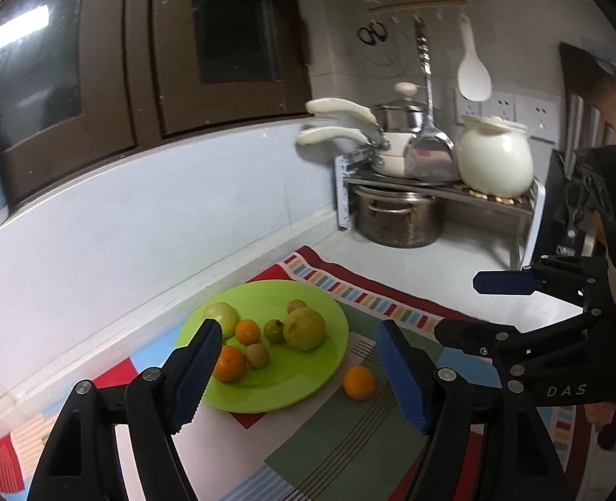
I need the depth offset of the white jar near (x=493, y=159) relative to the green plate near (x=302, y=382), please.
6.4 cm
Which has the larger distance to the camera, the metal rack near (x=441, y=188) or the patchwork cloth near (x=344, y=454)?
the metal rack
Compute the norm of the vector from the patchwork cloth near (x=344, y=454) to the surface at (x=282, y=447).
5.8 cm
In this picture, how far from the camera is the surface at (x=203, y=451)?
18.1 cm
How far does the camera sit from the surface at (x=282, y=447)?
18.8 cm
